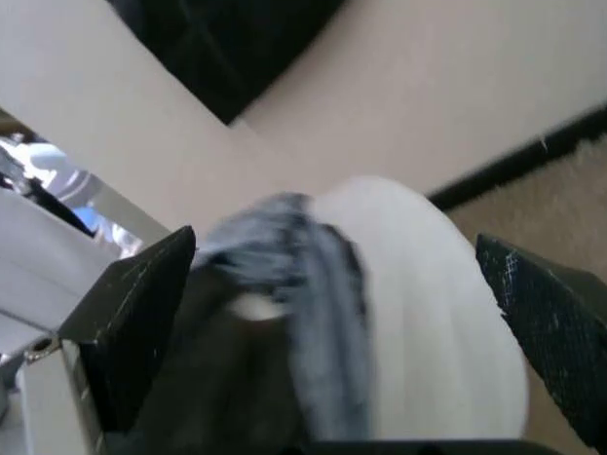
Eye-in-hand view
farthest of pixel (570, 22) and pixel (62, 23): Pixel (62, 23).
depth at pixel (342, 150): 60 cm.
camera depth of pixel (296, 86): 52 cm.
